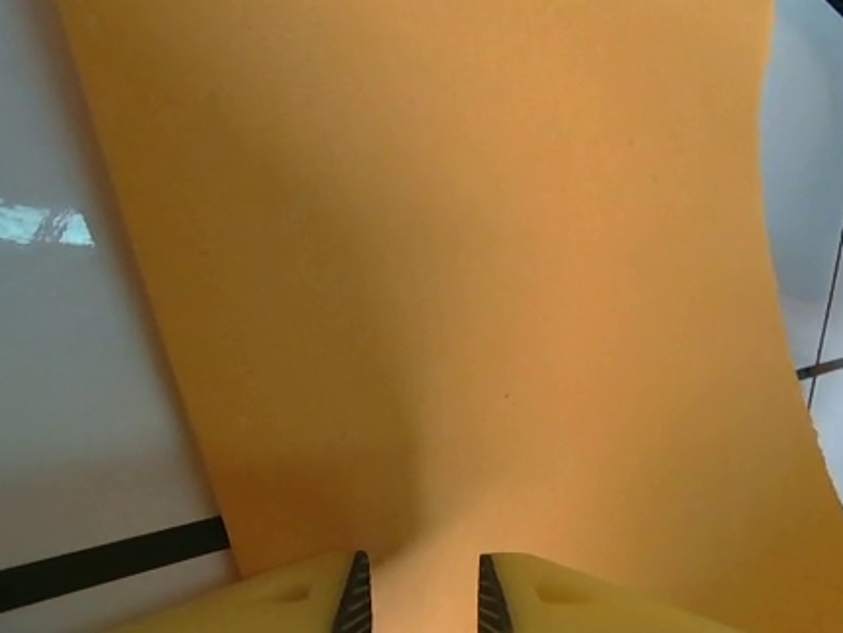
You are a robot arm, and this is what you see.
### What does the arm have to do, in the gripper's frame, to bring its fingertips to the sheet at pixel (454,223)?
You'd move 4 millimetres right, 37 millimetres up and 25 millimetres forward.

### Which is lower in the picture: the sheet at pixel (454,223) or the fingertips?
In the picture, the fingertips appear lower than the sheet at pixel (454,223).

